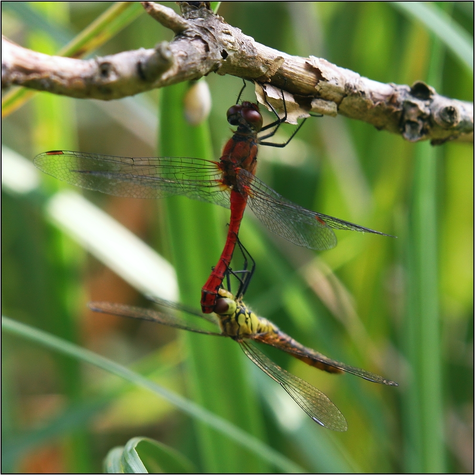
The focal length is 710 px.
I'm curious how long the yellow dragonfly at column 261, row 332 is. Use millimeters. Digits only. 50
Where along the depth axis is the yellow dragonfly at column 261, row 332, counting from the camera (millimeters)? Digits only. 119
